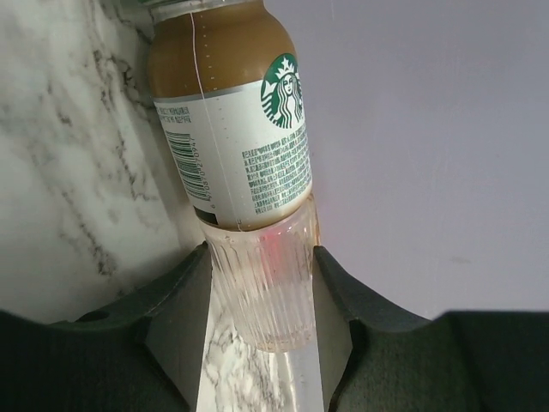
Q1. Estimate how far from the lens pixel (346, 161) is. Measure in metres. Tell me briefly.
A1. Close to 0.212 m.

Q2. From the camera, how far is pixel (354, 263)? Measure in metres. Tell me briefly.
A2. Looks like 0.240 m.

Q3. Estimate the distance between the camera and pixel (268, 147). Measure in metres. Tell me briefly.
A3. Depth: 0.114 m.

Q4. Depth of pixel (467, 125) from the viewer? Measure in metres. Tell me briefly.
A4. Maybe 0.180 m.

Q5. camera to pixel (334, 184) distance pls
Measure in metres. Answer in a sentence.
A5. The camera is 0.221 m from pixel (334, 184).

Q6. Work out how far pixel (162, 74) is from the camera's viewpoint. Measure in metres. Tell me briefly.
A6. Somewhere near 0.104 m.

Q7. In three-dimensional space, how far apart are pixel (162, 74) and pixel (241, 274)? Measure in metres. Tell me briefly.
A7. About 0.080 m, straight-line.

